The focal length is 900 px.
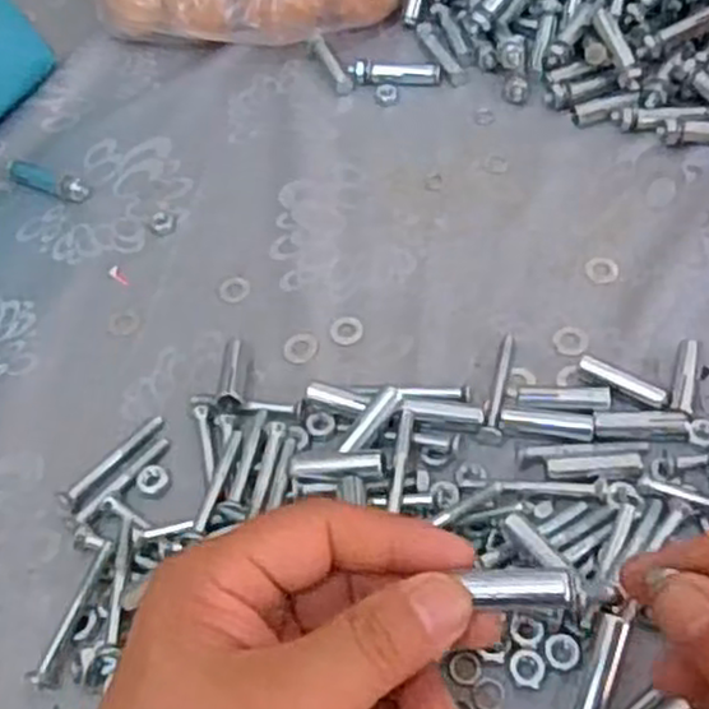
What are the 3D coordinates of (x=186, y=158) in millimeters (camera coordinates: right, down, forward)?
(-98, -115, 519)

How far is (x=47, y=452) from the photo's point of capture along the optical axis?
0.410 metres

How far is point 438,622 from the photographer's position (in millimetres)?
255

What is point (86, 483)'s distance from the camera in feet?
1.294

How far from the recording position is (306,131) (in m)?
0.519

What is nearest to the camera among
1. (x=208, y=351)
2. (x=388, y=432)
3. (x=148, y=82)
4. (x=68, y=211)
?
(x=388, y=432)

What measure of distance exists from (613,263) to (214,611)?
27.8 centimetres

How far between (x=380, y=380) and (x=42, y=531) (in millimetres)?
159

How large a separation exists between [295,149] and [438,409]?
19.9 cm

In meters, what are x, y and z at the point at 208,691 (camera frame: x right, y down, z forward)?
(-0.037, 0.085, 0.235)

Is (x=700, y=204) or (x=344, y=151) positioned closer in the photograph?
(x=700, y=204)

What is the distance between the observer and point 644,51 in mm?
502

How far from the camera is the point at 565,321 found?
16.71 inches

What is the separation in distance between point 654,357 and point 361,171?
190mm

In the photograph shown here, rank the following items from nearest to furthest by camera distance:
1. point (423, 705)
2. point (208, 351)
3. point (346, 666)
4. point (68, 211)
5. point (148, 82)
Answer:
point (346, 666)
point (423, 705)
point (208, 351)
point (68, 211)
point (148, 82)

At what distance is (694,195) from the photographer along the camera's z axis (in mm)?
463

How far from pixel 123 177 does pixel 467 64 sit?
0.711ft

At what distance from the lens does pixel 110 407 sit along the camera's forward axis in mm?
419

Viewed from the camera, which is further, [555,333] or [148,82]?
[148,82]

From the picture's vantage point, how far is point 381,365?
42.1 cm

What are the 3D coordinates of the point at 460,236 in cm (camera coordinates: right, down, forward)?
(5.6, -6.2, 46.4)

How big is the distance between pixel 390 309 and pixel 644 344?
120 mm

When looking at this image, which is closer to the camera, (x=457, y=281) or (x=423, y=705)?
(x=423, y=705)
